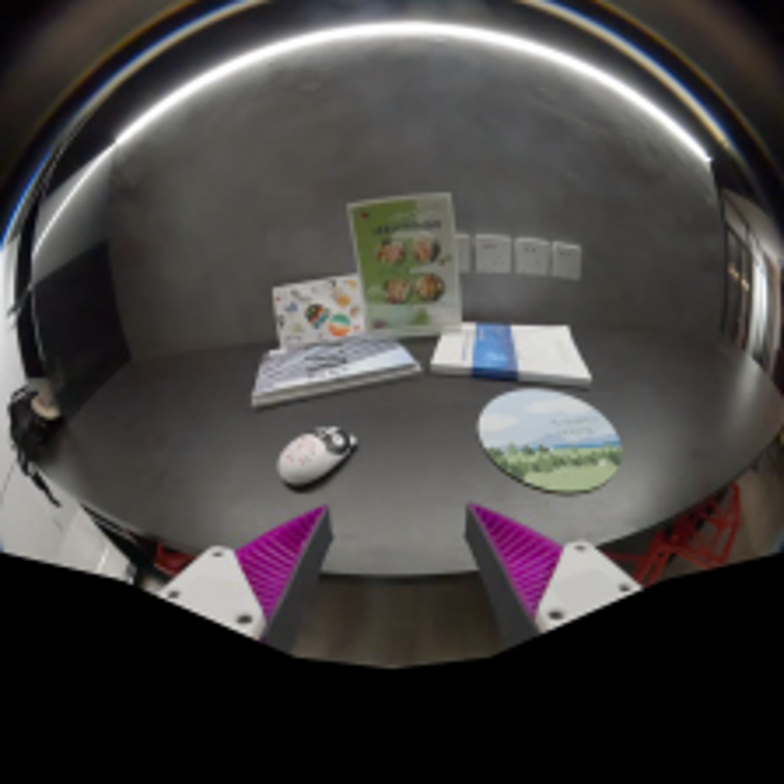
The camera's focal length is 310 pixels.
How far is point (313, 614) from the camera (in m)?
0.981
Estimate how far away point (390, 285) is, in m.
0.628
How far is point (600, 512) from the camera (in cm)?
25.3
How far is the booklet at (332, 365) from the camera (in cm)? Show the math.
Actual size ≈ 30.2 cm
Opposite edges: (256, 381), (407, 351)
Size in the image = √((407 - 256)² + (381 - 351)²) = 154 px
Depth = focal length · actual size / size in the image = 310 · 30.2 / 154 = 60.8 cm
